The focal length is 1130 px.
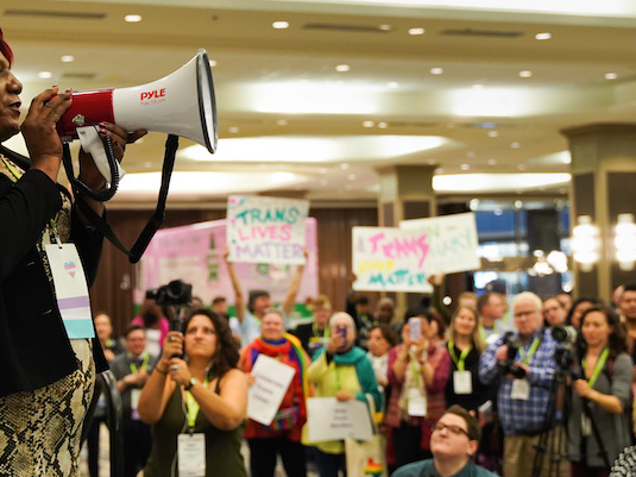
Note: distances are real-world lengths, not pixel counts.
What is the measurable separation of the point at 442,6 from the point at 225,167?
1055 centimetres

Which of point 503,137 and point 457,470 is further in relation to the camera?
point 503,137

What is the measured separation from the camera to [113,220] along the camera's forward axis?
1003 inches

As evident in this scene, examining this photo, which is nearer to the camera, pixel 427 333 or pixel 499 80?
pixel 427 333

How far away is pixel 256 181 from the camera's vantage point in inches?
953

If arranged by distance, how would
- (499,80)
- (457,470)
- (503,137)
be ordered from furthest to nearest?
(503,137), (499,80), (457,470)

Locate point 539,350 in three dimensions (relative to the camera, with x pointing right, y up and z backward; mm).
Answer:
(1345, -680, -6851)

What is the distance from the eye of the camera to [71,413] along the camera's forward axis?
64.0 inches

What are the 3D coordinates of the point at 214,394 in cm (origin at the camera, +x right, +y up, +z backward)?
(-41, -62, -450)

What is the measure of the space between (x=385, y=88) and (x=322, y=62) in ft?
7.79

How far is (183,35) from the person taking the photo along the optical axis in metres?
9.48

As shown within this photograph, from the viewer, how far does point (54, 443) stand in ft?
5.27

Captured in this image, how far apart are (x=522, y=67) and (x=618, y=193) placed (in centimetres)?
379

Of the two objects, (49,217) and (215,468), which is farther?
(215,468)

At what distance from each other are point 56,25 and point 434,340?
3.91 m

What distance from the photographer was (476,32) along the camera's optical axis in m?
9.65

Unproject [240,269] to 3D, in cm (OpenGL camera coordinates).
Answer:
(-129, -52, -1875)

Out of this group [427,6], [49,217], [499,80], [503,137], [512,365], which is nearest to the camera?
[49,217]

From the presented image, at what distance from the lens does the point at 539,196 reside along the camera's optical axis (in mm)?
28018

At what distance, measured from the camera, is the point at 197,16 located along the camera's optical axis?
8.72 metres

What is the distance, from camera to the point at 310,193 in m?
26.1

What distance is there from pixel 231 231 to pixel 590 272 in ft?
23.9

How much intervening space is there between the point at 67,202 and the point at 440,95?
13.3 metres
